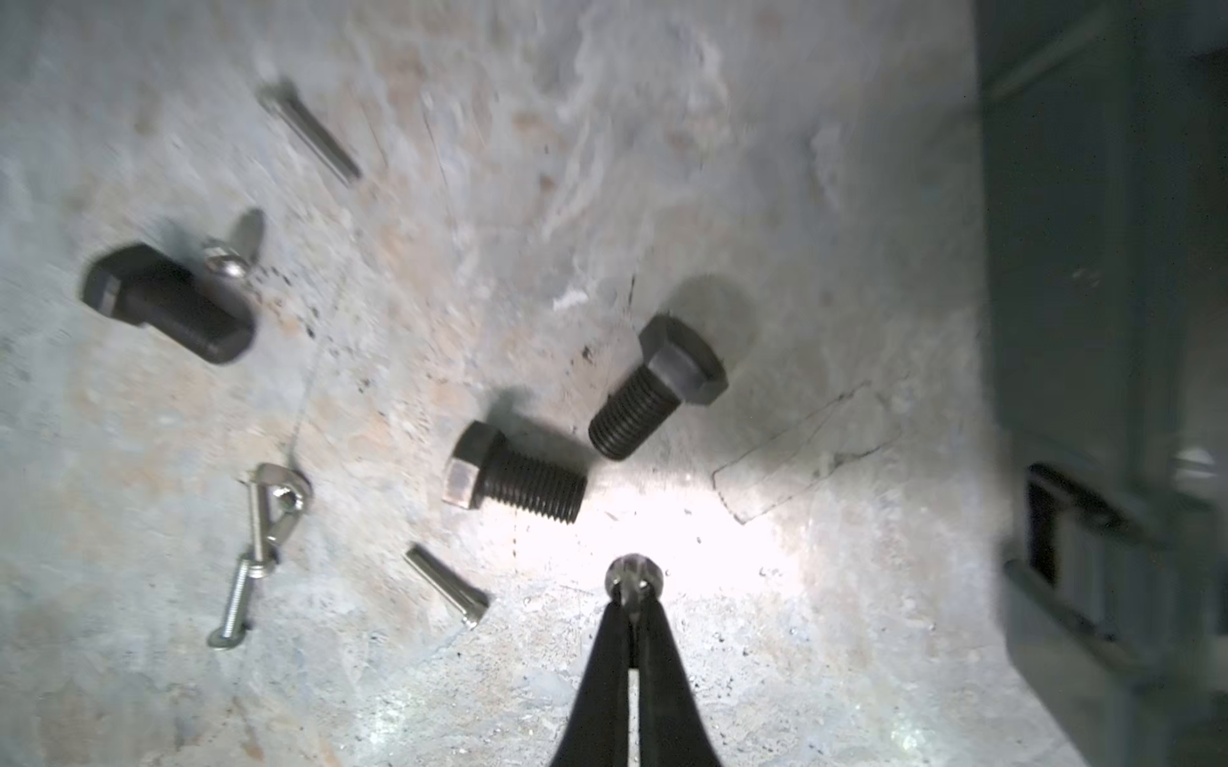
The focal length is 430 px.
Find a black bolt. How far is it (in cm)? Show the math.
Position in the image: (488, 470)
Edge pixels: (450, 457), (582, 498)
Apparent size = sqrt((582 - 450)^2 + (498 - 457)^2) = 138 px
Real size ≈ 4.1 cm
Distance from the camera = focal length * real size / apparent size = 430 * 4.1 / 138 = 12.8 cm
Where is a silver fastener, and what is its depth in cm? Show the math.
Position in the image: (458, 592)
Edge pixels: (414, 544), (482, 616)
Apparent size = sqrt((482 - 414)^2 + (616 - 544)^2) = 99 px
Real size ≈ 3.5 cm
Distance from the camera = focal length * real size / apparent size = 430 * 3.5 / 99 = 15.2 cm
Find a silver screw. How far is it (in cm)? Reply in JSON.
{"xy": [228, 635], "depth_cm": 17.3}
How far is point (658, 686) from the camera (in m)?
0.069
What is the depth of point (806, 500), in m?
0.133
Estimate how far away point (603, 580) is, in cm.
14.8
